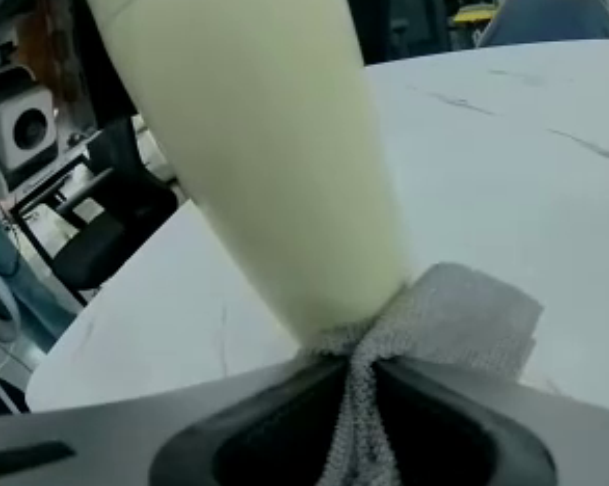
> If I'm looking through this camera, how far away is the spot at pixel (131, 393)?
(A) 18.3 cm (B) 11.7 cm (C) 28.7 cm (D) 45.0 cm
A
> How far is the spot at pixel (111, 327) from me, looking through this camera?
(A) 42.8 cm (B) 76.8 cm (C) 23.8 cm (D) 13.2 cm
C
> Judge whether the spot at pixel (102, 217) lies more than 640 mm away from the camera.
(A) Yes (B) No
A
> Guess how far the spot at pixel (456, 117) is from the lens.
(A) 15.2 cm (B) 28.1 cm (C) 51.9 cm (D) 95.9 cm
B
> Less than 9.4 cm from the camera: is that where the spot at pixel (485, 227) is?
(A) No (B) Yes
A
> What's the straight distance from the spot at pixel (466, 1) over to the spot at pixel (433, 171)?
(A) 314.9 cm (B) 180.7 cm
A
